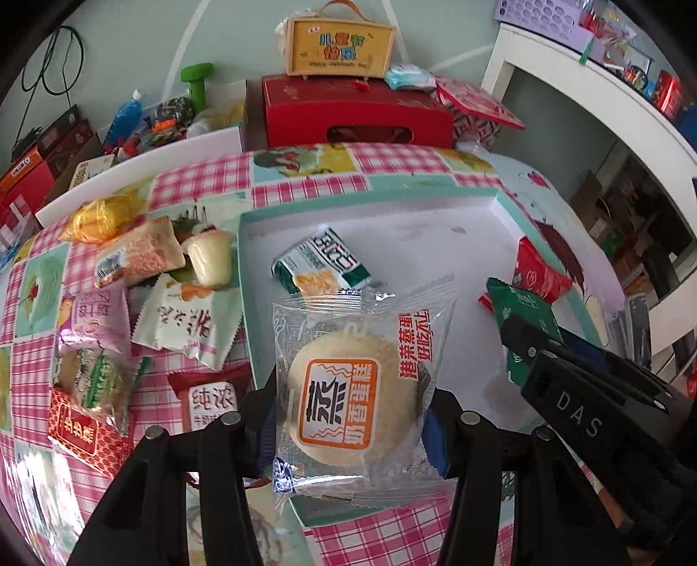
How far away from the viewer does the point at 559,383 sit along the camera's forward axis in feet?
0.206

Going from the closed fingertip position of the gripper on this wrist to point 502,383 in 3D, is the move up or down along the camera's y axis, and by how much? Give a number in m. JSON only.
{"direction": "down", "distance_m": 0.032}

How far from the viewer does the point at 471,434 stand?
0.068 m

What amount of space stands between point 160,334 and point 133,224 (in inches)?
5.66

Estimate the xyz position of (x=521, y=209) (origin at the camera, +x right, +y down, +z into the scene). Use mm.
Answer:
(234, -121, 290)

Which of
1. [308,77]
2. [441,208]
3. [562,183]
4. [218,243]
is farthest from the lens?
[562,183]

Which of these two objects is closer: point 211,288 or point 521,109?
point 211,288

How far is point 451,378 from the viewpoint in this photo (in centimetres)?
17.9

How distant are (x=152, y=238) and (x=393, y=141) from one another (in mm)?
385

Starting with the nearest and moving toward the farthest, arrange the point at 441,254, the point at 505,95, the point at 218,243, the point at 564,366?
1. the point at 564,366
2. the point at 218,243
3. the point at 441,254
4. the point at 505,95

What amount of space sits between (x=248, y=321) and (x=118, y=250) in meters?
0.146

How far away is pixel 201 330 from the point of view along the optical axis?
0.538ft

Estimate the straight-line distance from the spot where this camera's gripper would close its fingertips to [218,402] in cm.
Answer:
8.1

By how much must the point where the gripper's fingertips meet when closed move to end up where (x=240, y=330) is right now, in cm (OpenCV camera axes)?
(-7.8, -1.2, 5.4)

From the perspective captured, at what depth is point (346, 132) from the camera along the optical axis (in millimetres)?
362

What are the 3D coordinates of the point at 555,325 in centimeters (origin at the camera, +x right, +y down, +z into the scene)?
(13.2, 1.7, 13.2)

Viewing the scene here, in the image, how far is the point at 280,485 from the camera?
83 millimetres

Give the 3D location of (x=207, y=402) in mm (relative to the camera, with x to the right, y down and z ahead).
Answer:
(-84, 62, 136)

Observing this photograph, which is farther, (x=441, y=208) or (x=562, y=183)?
(x=562, y=183)

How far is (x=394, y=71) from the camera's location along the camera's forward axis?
1.259 ft

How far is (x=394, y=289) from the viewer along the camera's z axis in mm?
212

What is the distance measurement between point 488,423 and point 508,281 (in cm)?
20.2

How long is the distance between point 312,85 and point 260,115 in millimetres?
150

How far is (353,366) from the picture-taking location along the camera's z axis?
9.2 centimetres

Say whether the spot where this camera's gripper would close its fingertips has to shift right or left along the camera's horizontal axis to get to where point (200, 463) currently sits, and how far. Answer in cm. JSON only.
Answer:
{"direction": "left", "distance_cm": 4.0}

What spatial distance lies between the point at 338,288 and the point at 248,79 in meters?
0.566

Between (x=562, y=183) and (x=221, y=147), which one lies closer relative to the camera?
(x=221, y=147)
